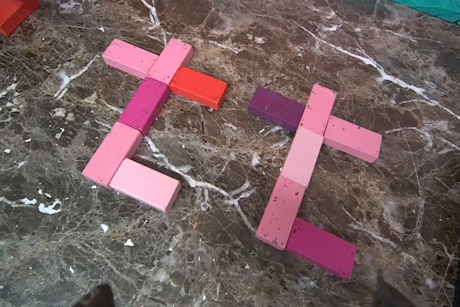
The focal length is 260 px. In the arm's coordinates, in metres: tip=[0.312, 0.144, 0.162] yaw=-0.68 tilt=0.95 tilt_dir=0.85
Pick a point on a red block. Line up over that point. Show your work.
Red block: pixel (16, 6)
Going straight down, the gripper lands at: (231, 295)
Offset right in the picture ≈ -0.280 m
Offset up in the picture ≈ 0.295 m
Picture right, in the arm's axes = (cos(yaw), sin(yaw)) = (cos(-0.68), sin(-0.68)) = (0.778, -0.629)
Picture up, in the arm's axes = (-sin(yaw), cos(yaw)) = (0.629, 0.778)
Move = offset right * picture right + offset up * picture up = -0.280 * (0.778, -0.629) + 0.295 * (0.629, 0.778) = (-0.032, 0.406) m
Goal = tip + move = (0.312, 0.144) + (-0.032, 0.406) = (0.280, 0.550) m
Distance to move = sqrt((-0.032)^2 + 0.406^2) = 0.407 m
Lined up before moving (within 0.02 m)? 0.407 >= 0.02, so no
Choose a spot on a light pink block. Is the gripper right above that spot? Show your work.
Light pink block: pixel (138, 182)
Going straight down, the gripper lands at: (231, 295)
Offset right in the picture ≈ -0.092 m
Offset up in the picture ≈ 0.089 m
Picture right, in the arm's axes = (cos(yaw), sin(yaw)) = (cos(-0.68), sin(-0.68)) = (0.778, -0.629)
Picture up, in the arm's axes = (-sin(yaw), cos(yaw)) = (0.629, 0.778)
Move = offset right * picture right + offset up * picture up = -0.092 * (0.778, -0.629) + 0.089 * (0.629, 0.778) = (-0.016, 0.127) m
Goal = tip + move = (0.312, 0.144) + (-0.016, 0.127) = (0.296, 0.271) m
Distance to move = sqrt((-0.016)^2 + 0.127^2) = 0.128 m
Lined up (within 0.02 m)? 0.128 >= 0.02, so no
